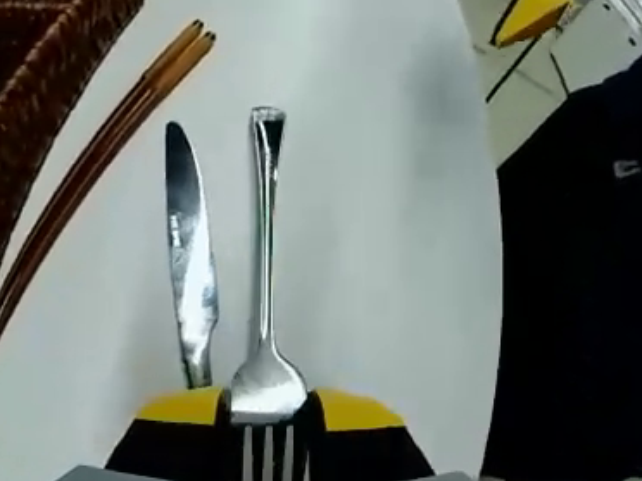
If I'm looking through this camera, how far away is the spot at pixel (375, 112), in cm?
~17.9 cm

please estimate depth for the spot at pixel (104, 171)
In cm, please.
~13.9 cm

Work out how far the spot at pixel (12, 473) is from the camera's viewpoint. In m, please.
~0.089 m

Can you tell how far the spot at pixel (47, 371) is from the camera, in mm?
~109 mm

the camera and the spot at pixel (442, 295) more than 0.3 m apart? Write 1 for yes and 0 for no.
0

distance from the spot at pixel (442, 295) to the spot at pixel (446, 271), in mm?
~11 mm

